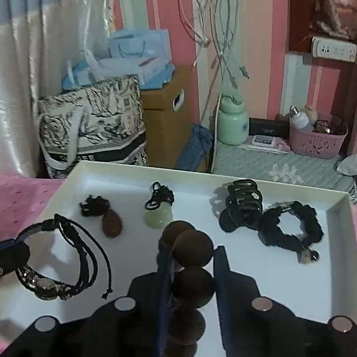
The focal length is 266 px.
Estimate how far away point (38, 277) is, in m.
0.159
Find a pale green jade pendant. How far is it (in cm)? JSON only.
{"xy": [159, 214], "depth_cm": 28.4}
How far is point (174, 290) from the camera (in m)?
0.108
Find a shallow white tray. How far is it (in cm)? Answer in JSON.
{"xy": [341, 246], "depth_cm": 23.3}
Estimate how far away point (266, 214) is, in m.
0.268
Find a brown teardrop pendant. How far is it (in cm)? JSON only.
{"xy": [112, 222], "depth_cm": 28.0}
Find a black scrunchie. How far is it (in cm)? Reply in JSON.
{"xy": [290, 229], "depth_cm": 26.7}
